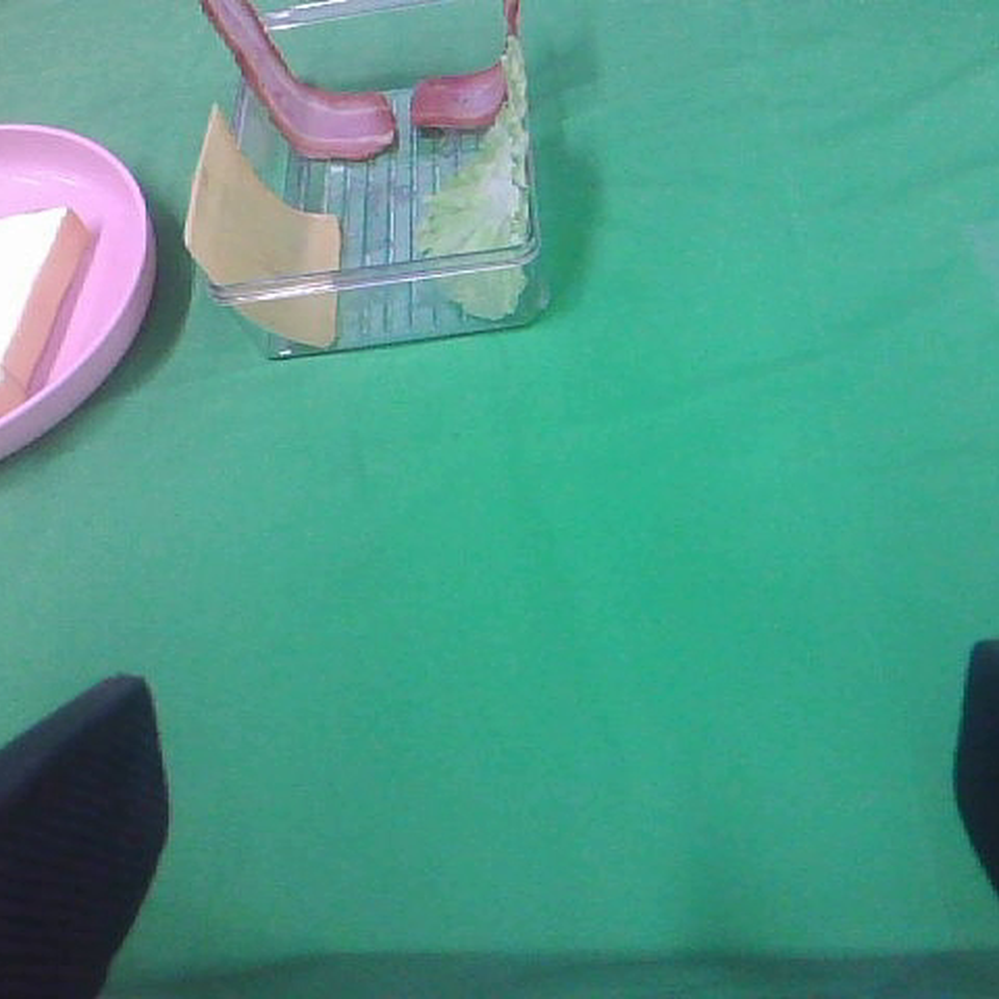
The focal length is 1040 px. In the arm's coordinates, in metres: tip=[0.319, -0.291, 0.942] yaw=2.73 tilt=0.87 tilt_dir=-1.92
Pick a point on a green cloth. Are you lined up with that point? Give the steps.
Green cloth: at (548, 635)
Spot straight below the gripper: (570, 920)
Offset right in the image: about -0.007 m
Offset up in the image: about 0.090 m
Image right, in the arm's axes = (cos(yaw), sin(yaw)) = (cos(2.73), sin(2.73)) = (-0.916, 0.400)
Image up, in the arm's axes = (-sin(yaw), cos(yaw)) = (-0.400, -0.916)
Move = offset right * image right + offset up * image up = -0.007 * (-0.916, 0.400) + 0.090 * (-0.400, -0.916) = (-0.030, -0.085) m
New position = tip + move = (0.319, -0.291) + (-0.030, -0.085) = (0.289, -0.376) m
Distance to move = sqrt((-0.030)^2 + (-0.085)^2) = 0.090 m
Lined up (within 0.02 m)? 0.090 >= 0.02, so no
